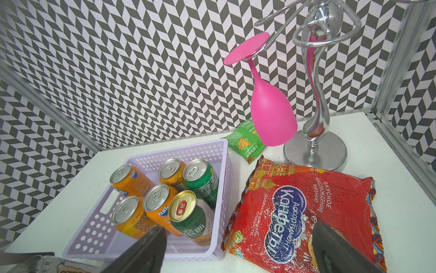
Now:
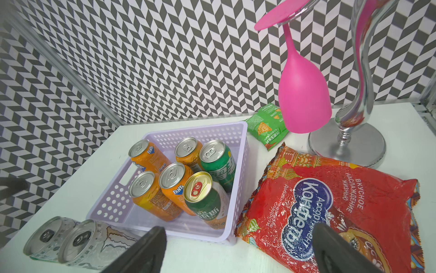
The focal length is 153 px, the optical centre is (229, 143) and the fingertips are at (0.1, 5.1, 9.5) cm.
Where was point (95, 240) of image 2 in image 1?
out of view
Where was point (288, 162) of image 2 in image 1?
[267, 173]
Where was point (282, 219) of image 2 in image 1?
[264, 227]
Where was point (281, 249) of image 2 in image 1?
[265, 256]
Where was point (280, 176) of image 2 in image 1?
[260, 187]
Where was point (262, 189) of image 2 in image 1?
[245, 200]
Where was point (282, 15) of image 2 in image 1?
[246, 52]
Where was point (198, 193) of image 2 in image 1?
[183, 212]
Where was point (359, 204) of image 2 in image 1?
[327, 204]
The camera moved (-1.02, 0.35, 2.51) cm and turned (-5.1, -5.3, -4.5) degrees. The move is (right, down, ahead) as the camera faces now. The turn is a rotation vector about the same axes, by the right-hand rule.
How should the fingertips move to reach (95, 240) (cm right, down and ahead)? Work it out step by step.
Same point in image 1: out of view, so can't triangulate
Depth by eye ≈ 22.1 cm
Right of the camera ≈ -19.6 cm
Down from the camera ≈ 13.2 cm
Offset = (right, down, depth) - fingertips = (-19.6, 13.2, 22.1) - (0.1, 5.1, 9.5) = (-19.7, 8.1, 12.6) cm
If I closed now, would that point be between the fingertips? no
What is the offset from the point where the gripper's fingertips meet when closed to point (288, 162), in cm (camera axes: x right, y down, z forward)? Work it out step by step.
Same point in image 1: (267, 173)
Lens distortion: small
Without the rotation = (267, 173) rotated by (5.1, 5.3, 4.5) degrees = (280, 163)
Shift in x = 280 - 288 = -8 px, too small to triangulate
Depth by eye ≈ 31.9 cm
Right of the camera ≈ 12.3 cm
Down from the camera ≈ 3.7 cm
Offset = (right, down, depth) - fingertips = (12.3, 3.7, 31.9) - (0.1, 5.1, 9.5) = (12.2, -1.4, 22.4) cm
If I closed now, would that point be between the fingertips? no
